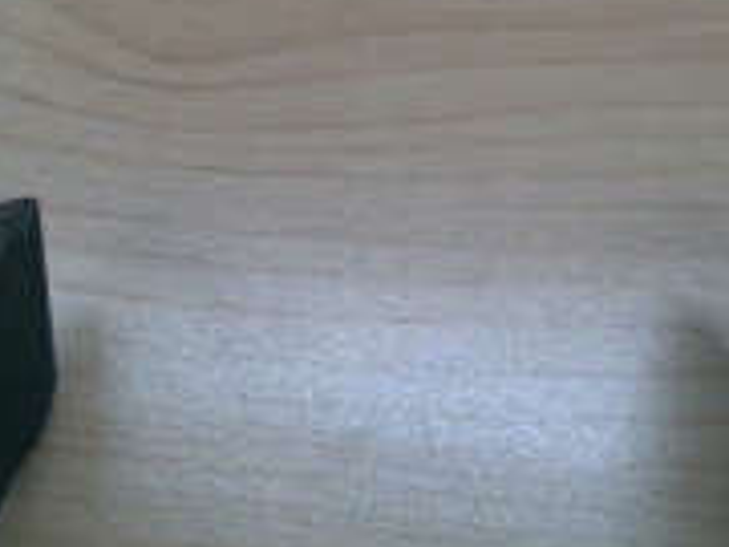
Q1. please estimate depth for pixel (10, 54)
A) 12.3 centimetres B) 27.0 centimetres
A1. A

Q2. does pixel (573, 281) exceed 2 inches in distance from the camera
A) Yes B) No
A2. A

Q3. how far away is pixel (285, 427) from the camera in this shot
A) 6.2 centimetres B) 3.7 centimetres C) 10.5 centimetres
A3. C

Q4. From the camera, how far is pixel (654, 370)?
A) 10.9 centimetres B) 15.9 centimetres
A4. A

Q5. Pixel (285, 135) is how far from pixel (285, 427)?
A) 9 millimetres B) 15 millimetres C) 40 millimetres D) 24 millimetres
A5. C

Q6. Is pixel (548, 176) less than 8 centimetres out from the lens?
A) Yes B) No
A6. B

